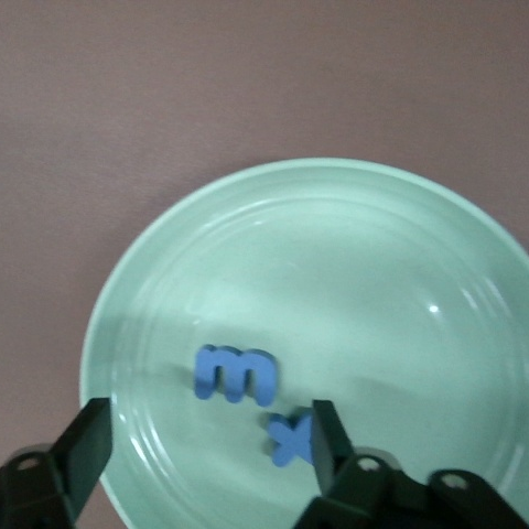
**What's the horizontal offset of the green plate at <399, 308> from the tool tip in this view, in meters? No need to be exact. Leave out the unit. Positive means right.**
+0.08

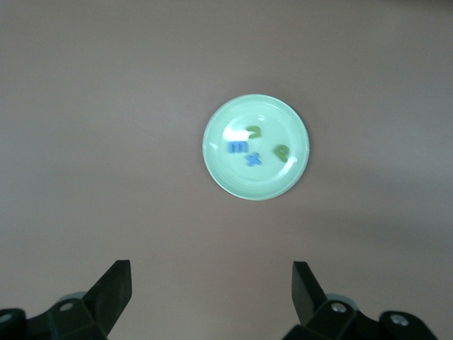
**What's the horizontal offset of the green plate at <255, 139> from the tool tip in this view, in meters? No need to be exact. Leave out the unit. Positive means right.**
+0.06

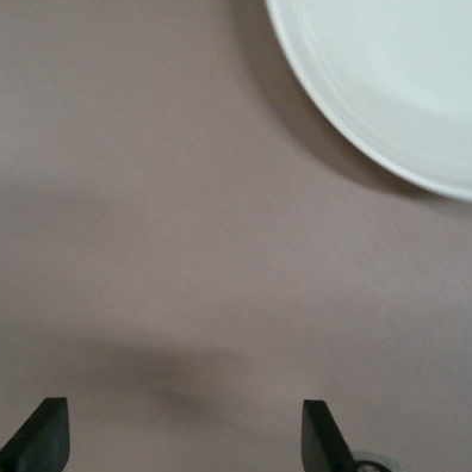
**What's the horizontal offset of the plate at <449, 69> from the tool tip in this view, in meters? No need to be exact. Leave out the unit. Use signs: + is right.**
+0.12

